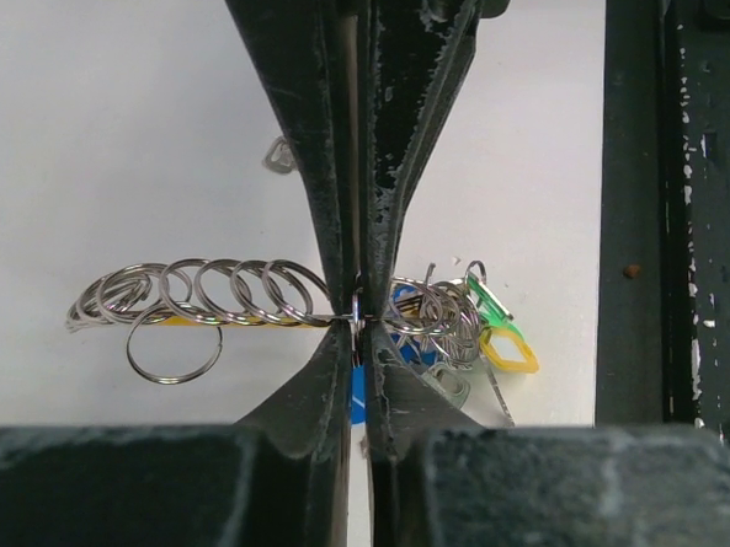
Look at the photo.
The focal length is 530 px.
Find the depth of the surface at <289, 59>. roughly 9 cm
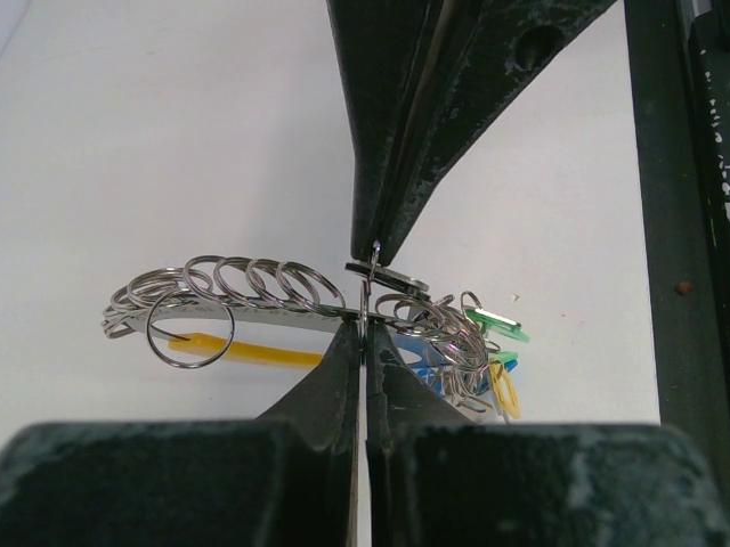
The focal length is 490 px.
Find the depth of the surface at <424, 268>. roughly 31 cm
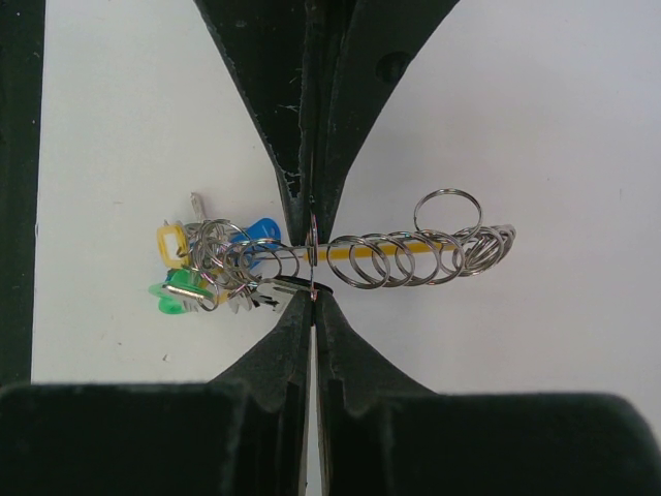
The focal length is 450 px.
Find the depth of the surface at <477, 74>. roughly 38 cm
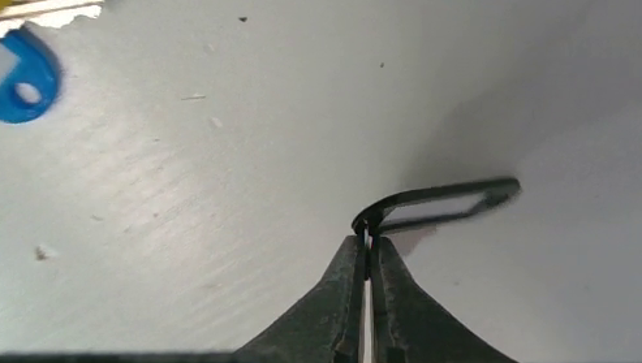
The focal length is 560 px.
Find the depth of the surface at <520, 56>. roughly 15 cm
